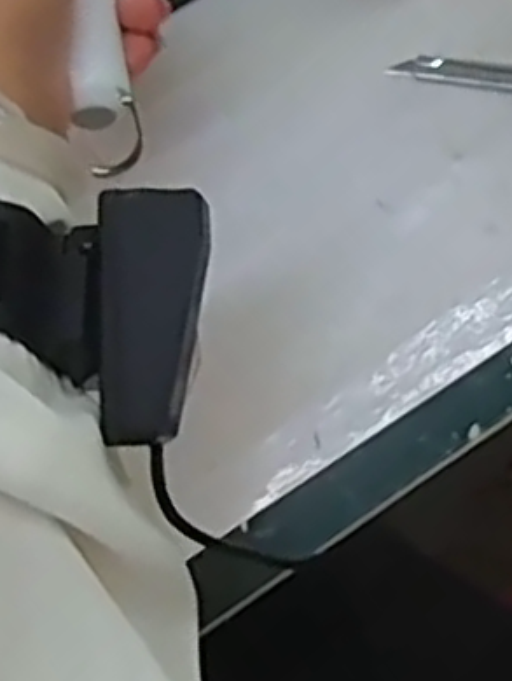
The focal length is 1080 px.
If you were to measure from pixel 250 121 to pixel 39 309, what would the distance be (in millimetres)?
154

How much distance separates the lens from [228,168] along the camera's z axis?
40.7cm

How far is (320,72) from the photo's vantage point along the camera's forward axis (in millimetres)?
416

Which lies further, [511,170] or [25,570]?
[511,170]

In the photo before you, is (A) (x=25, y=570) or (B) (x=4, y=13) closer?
(A) (x=25, y=570)

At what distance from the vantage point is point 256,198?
40.7 cm

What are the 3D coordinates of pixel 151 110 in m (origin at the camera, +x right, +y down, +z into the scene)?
(-0.040, -0.088, 0.412)

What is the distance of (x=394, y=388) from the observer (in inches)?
15.56

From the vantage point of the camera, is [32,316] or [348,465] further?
[348,465]

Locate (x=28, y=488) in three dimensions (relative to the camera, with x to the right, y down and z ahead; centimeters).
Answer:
(-5.4, 3.5, 26.9)

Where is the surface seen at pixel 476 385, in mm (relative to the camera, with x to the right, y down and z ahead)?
(81, 16, 394)

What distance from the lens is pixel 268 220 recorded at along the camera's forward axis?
0.406 meters

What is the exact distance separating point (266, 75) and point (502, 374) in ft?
0.483

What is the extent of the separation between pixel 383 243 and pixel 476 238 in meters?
0.035

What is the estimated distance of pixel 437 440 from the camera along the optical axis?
1.282ft

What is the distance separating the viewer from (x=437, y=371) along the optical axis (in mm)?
396

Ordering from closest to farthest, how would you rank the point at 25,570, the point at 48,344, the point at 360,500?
1. the point at 25,570
2. the point at 48,344
3. the point at 360,500

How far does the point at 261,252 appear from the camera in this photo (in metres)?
0.404

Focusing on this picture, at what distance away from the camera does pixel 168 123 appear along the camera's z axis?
1.346 feet

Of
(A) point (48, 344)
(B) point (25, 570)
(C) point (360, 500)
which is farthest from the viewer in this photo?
(C) point (360, 500)

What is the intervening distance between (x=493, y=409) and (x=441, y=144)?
4.09 inches

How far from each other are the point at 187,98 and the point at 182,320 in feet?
0.451

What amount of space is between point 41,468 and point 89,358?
40 mm
